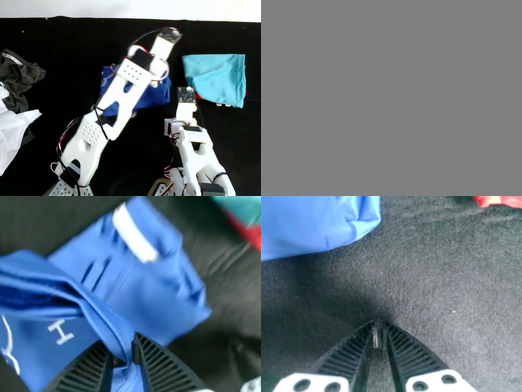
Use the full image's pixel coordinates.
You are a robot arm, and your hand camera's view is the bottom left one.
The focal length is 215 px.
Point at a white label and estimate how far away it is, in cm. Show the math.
Location: (135, 234)
Edge pixels: (115, 209), (151, 262)
Size in the image = √((151 - 115)² + (262 - 209)²) = 64 px
True size ≈ 6.0 cm
Distance = focal length · true size / size in the image = 215 · 6.0 / 64 = 20.2 cm
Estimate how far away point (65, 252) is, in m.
0.203
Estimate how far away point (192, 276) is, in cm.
19.2
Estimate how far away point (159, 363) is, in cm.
10.0
